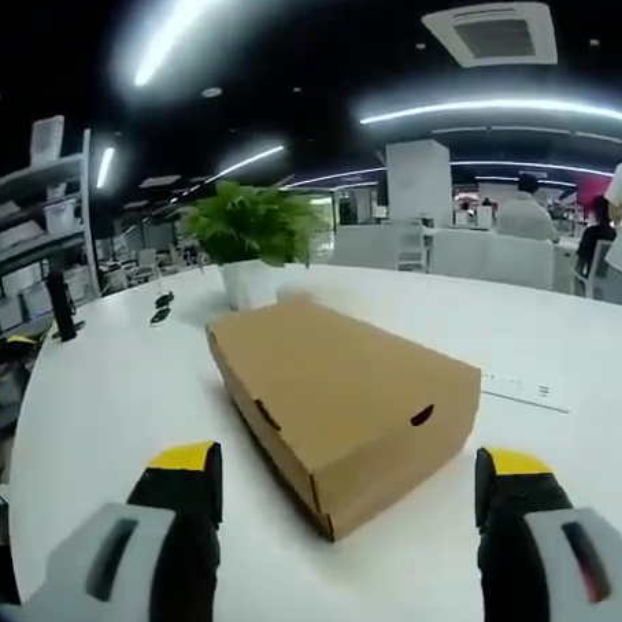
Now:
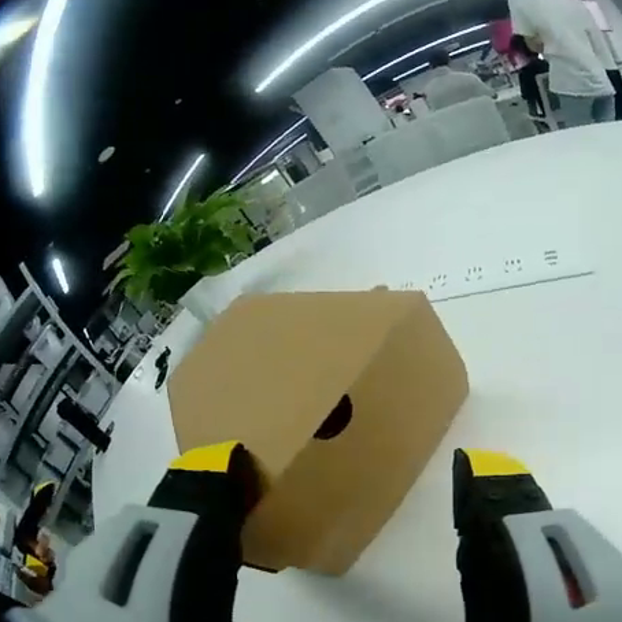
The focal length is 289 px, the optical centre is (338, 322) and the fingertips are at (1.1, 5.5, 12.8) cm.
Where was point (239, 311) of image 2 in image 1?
[300, 309]
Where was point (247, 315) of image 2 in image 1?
[309, 317]
